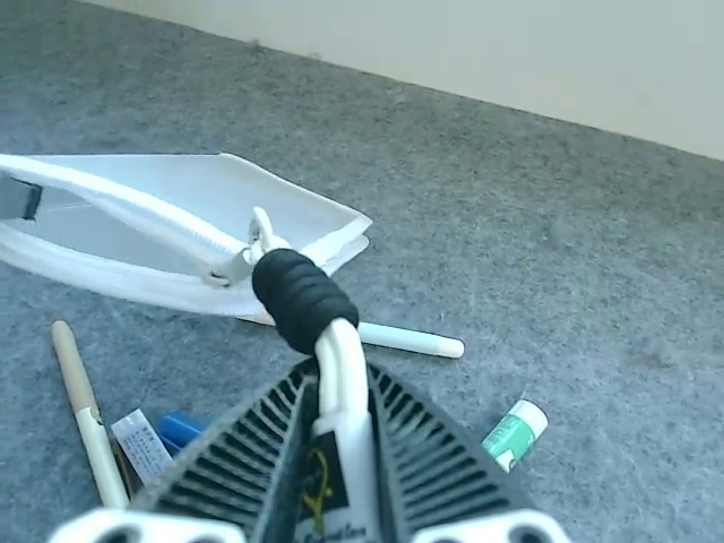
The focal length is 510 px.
Please estimate how far the pen at column 303, row 296 lies from the spot at pixel column 170, row 390. Use centimeters. Answer: 19.9
So which is further, the spot at pixel column 162, row 330 or the pen at column 303, row 296? Answer: spot at pixel column 162, row 330
Find the depth of the spot at pixel column 19, row 144. Use centimeters. Answer: 40.0
Estimate depth: the spot at pixel column 143, row 84. Use centimeters. Answer: 46.7
